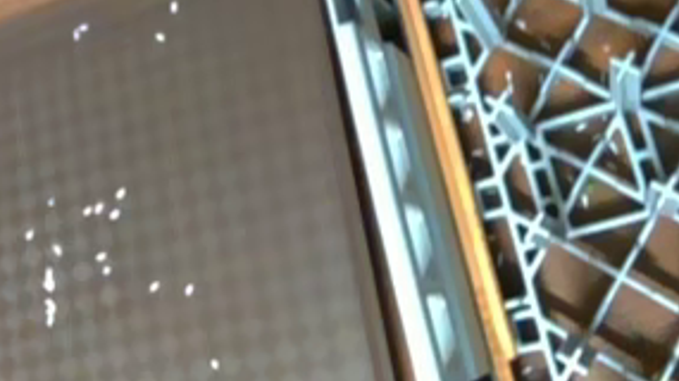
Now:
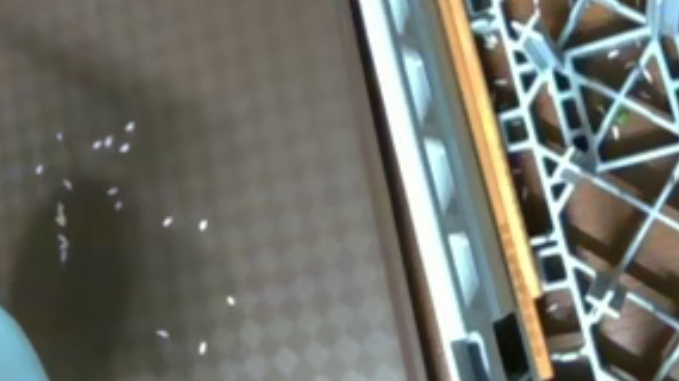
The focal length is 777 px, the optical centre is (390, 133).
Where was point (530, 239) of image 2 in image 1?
[504, 302]
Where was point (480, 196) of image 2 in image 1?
[456, 261]
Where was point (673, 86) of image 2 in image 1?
[636, 157]
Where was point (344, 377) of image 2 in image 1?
out of view
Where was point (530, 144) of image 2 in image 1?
[504, 211]
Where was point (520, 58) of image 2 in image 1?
[494, 130]
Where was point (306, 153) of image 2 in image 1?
[290, 220]
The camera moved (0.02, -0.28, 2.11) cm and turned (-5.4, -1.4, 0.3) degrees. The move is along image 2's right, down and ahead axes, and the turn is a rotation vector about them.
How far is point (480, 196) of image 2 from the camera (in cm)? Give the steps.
In image 1: (456, 261)
Lens distortion: small
Corrected for the turn = (456, 261) rotated by (5.4, 1.4, -0.3) degrees = (475, 187)
Shift in y = 187 - 196 = -9 px, too small to triangulate
Depth ≈ 35.0 cm
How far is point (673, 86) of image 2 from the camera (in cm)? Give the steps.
In image 1: (636, 157)
Lens distortion: small
Corrected for the turn = (636, 157) rotated by (5.4, 1.4, -0.3) degrees = (657, 82)
Shift in x = 657 - 673 = -16 px
Pixels from centre = 657 - 390 = 267 px
Depth = (focal length * move right - pixels from centre * move ahead) / shift = (777 * 0.02 - 267 * 2.11) / (-16) = (15.54 - 563.37) / (-16) = -547.83 / (-16) = 34.2 cm
